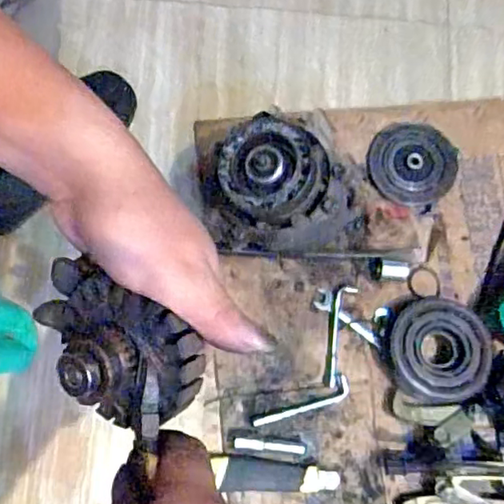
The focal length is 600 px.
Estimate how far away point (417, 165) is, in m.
0.740
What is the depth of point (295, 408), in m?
0.672
